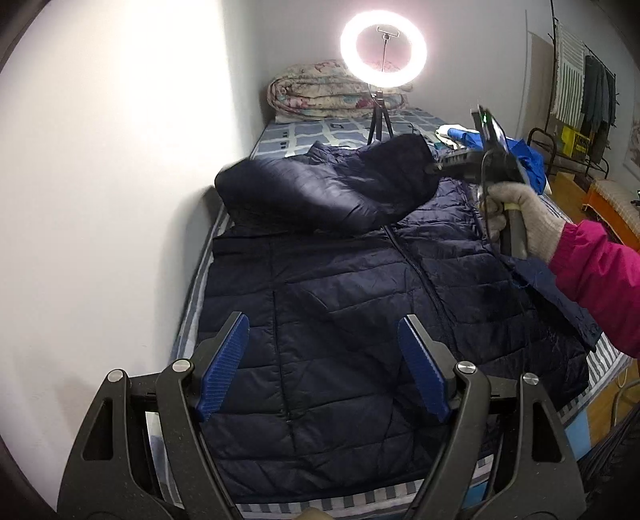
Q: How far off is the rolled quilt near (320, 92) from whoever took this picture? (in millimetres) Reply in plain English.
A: About 1023 millimetres from the camera.
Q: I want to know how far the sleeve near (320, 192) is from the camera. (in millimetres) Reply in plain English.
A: It's roughly 382 millimetres from the lens.
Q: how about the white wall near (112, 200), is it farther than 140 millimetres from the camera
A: Yes.
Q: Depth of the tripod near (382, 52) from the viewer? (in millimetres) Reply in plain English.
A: It's about 551 millimetres away.
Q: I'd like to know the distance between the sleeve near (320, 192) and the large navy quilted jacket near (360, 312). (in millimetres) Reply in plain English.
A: Around 199 millimetres.
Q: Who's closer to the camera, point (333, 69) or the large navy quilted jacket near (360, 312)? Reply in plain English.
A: The nearer one is the large navy quilted jacket near (360, 312).
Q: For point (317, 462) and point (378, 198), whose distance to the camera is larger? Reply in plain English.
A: Point (378, 198) is the more distant one.
